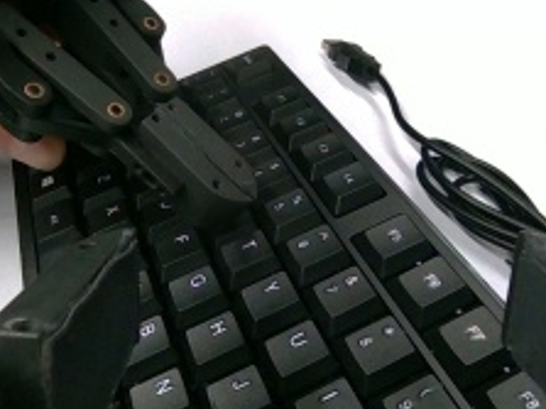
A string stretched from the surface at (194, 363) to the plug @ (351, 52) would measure 17 centimetres.
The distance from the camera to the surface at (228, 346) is 14 centimetres.
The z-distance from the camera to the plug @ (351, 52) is 25 centimetres.
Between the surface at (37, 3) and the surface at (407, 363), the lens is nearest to the surface at (407, 363).
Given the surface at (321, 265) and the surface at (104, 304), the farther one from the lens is the surface at (321, 265).
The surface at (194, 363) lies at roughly 14 centimetres from the camera.
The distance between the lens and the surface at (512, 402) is 12 centimetres.
